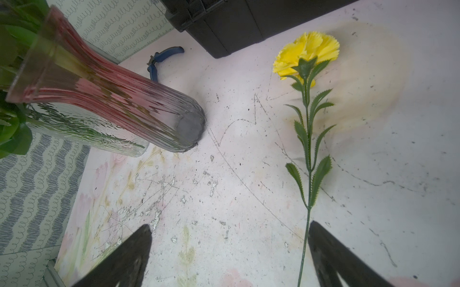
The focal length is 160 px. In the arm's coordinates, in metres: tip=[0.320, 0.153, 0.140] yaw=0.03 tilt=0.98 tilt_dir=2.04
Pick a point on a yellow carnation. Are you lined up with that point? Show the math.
Yellow carnation: at (313, 44)
Spot straight below the gripper: (283, 221)
Offset right in the picture ≈ 0.068 m
Offset up in the picture ≈ 0.170 m
Picture right, in the arm's axes = (cos(yaw), sin(yaw)) = (cos(0.03), sin(0.03)) = (1.000, 0.030)
Picture up, in the arm's axes = (-sin(yaw), cos(yaw)) = (-0.030, 1.000)
Move = offset right · picture right + offset up · picture up = 0.068 · (1.000, 0.030) + 0.170 · (-0.030, 1.000) = (0.063, 0.172) m
Target = tip + move = (0.320, 0.153) + (0.063, 0.172) = (0.383, 0.325) m
Distance to move = √(0.063² + 0.172²) = 0.183 m
Lined up (within 0.02 m)? 0.183 ≥ 0.02, so no
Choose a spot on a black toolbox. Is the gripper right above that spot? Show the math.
Black toolbox: at (227, 25)
Spot straight below the gripper: (283, 221)
Offset right in the picture ≈ -0.036 m
Offset up in the picture ≈ 0.264 m
Picture right, in the arm's axes = (cos(yaw), sin(yaw)) = (cos(0.03), sin(0.03)) = (1.000, 0.030)
Picture up, in the arm's axes = (-sin(yaw), cos(yaw)) = (-0.030, 1.000)
Move = offset right · picture right + offset up · picture up = -0.036 · (1.000, 0.030) + 0.264 · (-0.030, 1.000) = (-0.044, 0.263) m
Target = tip + move = (0.320, 0.153) + (-0.044, 0.263) = (0.276, 0.416) m
Distance to move = √((-0.044)² + 0.263²) = 0.267 m
Lined up (within 0.02 m)? 0.267 ≥ 0.02, so no
